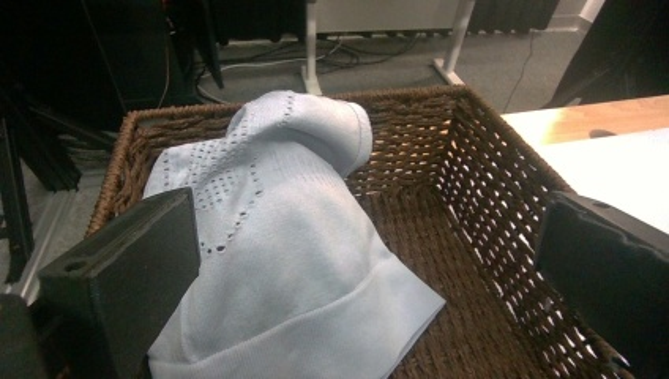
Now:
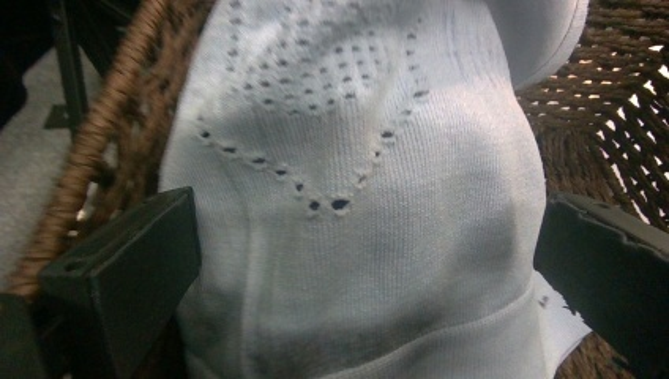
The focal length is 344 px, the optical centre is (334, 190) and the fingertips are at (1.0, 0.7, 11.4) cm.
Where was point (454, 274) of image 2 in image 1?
[298, 280]
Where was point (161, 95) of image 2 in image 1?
[125, 205]
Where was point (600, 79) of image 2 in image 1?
[420, 152]
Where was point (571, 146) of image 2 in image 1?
[422, 196]
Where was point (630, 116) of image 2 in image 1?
[447, 172]
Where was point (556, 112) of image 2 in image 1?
[402, 176]
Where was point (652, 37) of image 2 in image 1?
[437, 126]
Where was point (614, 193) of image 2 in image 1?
[452, 224]
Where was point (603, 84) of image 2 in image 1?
[424, 155]
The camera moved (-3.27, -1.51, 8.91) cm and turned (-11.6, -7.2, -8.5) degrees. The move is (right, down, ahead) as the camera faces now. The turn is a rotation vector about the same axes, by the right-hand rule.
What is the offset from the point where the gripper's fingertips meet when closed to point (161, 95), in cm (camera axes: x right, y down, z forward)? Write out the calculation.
Match in image 1: (125, 205)
Lens distortion: small
With the camera's turn undone = (125, 205) rotated by (11.6, 7.2, 8.5) degrees = (182, 110)
Parallax in x = 182 - 161 = 21 px
Pixels from centre = 182 - 334 = -152 px
Depth = (focal length × move right - pixels from centre × move ahead) / parallax = (344 × (-3.27) - (-152) × 8.91) / 21 = (-1124.88 - (-1354.32)) / 21 = 229.44 / 21 = 10.9 cm
Right of the camera = (x - centre x) × depth / focal length = (161 - 334) × 10.9 / 344 = -5.5 cm
Down from the camera = (y - centre y) × depth / focal length = (95 - 190) × 10.9 / 344 = -3.0 cm
From the fingertips = (right, down, depth) - fingertips = (-5.5, -3.0, 10.9) - (1.0, 0.7, 11.4) = (-6.5, -3.7, -0.5) cm
Between the fingers? no
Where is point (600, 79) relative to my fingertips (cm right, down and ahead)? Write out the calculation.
Match in image 1: (420, 152)
Lens distortion: small
With the camera's turn undone = (420, 152) rotated by (11.6, 7.2, 8.5) degrees = (483, 94)
Parallax in x = 483 - 600 = -117 px
Pixels from centre = 483 - 334 = 149 px
Depth = (focal length × move right - pixels from centre × move ahead) / parallax = (344 × (-3.27) - 149 × 8.91) / (-117) = (-1124.88 - 1327.59) / (-117) = -2452.47 / (-117) = 21.0 cm
Right of the camera ≈ 16.4 cm
Down from the camera ≈ -6.8 cm
From the fingertips = (right, down, depth) - fingertips = (16.4, -6.8, 21.0) - (1.0, 0.7, 11.4) = (15.4, -7.5, 9.6) cm
Between the fingers? no
